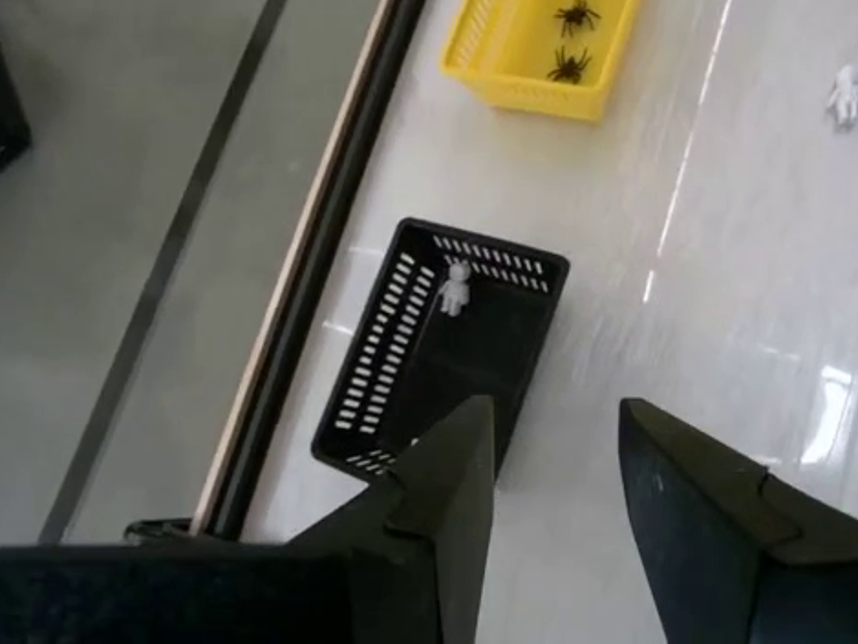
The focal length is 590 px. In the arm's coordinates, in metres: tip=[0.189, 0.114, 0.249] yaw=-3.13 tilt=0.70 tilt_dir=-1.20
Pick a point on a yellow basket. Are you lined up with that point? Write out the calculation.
Yellow basket: at (505, 41)
Spot straight below the gripper: (651, 476)
Gap right in the picture ≈ -0.078 m
Gap up in the picture ≈ 0.309 m
Picture right, in the arm's axes = (cos(yaw), sin(yaw)) = (cos(-3.13), sin(-3.13)) = (-1.000, -0.012)
Picture up, in the arm's axes = (-sin(yaw), cos(yaw)) = (0.012, -1.000)
Move = gap right · picture right + gap up · picture up = -0.078 · (-1.000, -0.012) + 0.309 · (0.012, -1.000) = (0.082, -0.308) m
Goal = tip + move = (0.189, 0.114) + (0.082, -0.308) = (0.271, -0.194) m
Length of the move = √(0.082² + (-0.308)²) = 0.319 m
Lined up (within 0.02 m)? 0.319 ≥ 0.02, so no
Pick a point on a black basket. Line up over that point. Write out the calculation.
Black basket: at (429, 359)
Spot straight below the gripper: (651, 476)
Gap right in the picture ≈ -0.137 m
Gap up in the picture ≈ 0.078 m
Picture right, in the arm's axes = (cos(yaw), sin(yaw)) = (cos(-3.13), sin(-3.13)) = (-1.000, -0.012)
Picture up, in the arm's axes = (-sin(yaw), cos(yaw)) = (0.012, -1.000)
Move = gap right · picture right + gap up · picture up = -0.137 · (-1.000, -0.012) + 0.078 · (0.012, -1.000) = (0.138, -0.076) m
Goal = tip + move = (0.189, 0.114) + (0.138, -0.076) = (0.327, 0.038) m
Length of the move = √(0.138² + (-0.076)²) = 0.158 m
Lined up already (within 0.02 m)? 0.158 ≥ 0.02, so no
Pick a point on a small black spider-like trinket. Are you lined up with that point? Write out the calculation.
Small black spider-like trinket: at (575, 15)
Spot straight below the gripper: (651, 476)
Gap right in the picture ≈ -0.027 m
Gap up in the picture ≈ 0.321 m
Picture right, in the arm's axes = (cos(yaw), sin(yaw)) = (cos(-3.13), sin(-3.13)) = (-1.000, -0.012)
Picture up, in the arm's axes = (-sin(yaw), cos(yaw)) = (0.012, -1.000)
Move = gap right · picture right + gap up · picture up = -0.027 · (-1.000, -0.012) + 0.321 · (0.012, -1.000) = (0.031, -0.321) m
Goal = tip + move = (0.189, 0.114) + (0.031, -0.321) = (0.220, -0.207) m
Length of the move = √(0.031² + (-0.321)²) = 0.322 m
Lined up (within 0.02 m)? 0.322 ≥ 0.02, so no
